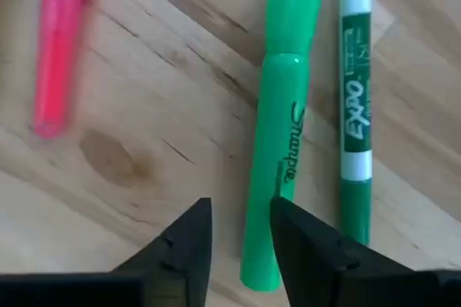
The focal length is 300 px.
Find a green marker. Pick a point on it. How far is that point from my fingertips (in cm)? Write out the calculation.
Where the fingertips would meet: at (245, 208), depth ≈ 10.9 cm
Green marker: at (293, 6), depth ≈ 9.5 cm
Ahead = object depth - fingertip depth = 9.5 - 10.9 = -1.4 cm
Right of the fingertips ≈ 1.4 cm
Down from the fingertips ≈ -6.7 cm
Distance = √(ahead² + right² + down²) = √((-1.4)² + 1.4² + (-6.7)²) = 7.0 cm
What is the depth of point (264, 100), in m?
0.105
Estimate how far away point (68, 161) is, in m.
0.124
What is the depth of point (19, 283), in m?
0.035
